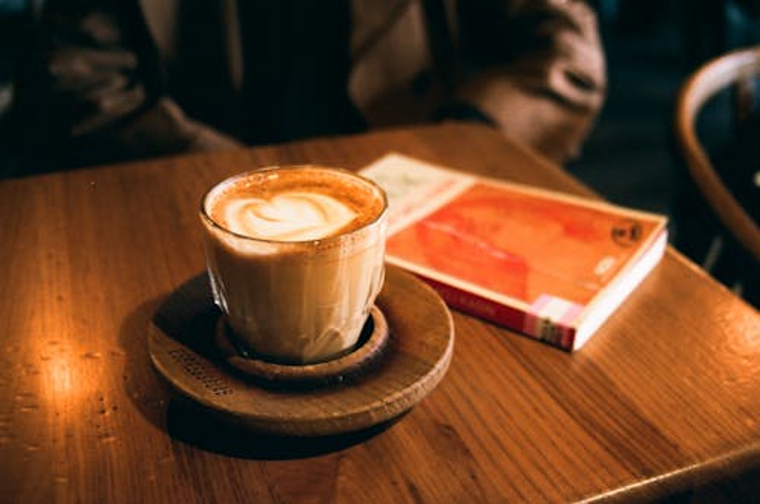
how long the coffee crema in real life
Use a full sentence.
Tip to tip, the coffee crema measures about 8.4 cm.
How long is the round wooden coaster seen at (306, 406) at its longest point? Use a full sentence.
The longest measurement of the round wooden coaster seen at (306, 406) is around 13.0 cm.
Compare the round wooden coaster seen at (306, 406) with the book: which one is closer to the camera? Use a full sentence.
Of the round wooden coaster seen at (306, 406) and the book, the lower depth value goes to the round wooden coaster.
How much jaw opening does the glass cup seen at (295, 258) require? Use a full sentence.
For the glass cup seen at (295, 258), the width is 8.9 cm.
